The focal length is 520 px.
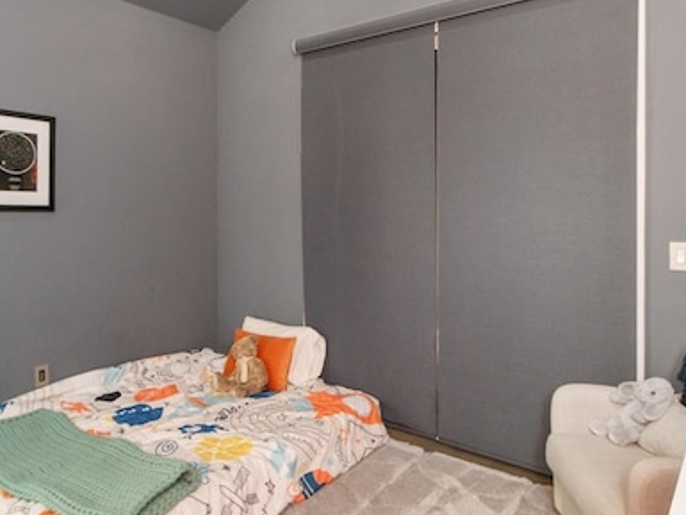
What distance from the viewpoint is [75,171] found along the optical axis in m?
2.90

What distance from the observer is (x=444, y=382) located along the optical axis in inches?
112

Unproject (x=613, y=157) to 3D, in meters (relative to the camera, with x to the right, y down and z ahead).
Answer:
(1.17, -0.44, 2.32)

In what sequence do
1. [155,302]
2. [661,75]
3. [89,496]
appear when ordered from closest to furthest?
[89,496], [661,75], [155,302]

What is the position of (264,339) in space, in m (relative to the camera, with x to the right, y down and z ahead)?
(-0.48, 0.48, 3.13)

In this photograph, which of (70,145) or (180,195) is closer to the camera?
(70,145)

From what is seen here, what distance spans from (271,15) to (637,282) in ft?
8.81

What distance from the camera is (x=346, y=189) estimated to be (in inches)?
122

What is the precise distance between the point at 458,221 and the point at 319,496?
1.46 meters

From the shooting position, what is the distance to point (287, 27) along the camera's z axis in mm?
3308

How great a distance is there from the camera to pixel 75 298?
2964mm

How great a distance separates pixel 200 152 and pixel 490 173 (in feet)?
6.81

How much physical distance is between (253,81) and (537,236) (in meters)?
2.16

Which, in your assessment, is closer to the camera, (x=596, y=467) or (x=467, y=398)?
(x=596, y=467)

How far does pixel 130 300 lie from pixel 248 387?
1.03m

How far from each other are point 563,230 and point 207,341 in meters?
2.53

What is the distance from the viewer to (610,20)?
2271mm

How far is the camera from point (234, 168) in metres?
3.67

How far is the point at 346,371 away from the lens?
125 inches

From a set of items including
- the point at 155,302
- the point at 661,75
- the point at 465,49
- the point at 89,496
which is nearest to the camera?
the point at 89,496

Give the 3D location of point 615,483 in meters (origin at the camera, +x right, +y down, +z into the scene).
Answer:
(0.84, 0.69, 1.74)

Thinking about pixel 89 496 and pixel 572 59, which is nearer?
pixel 89 496

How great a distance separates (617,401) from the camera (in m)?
2.20
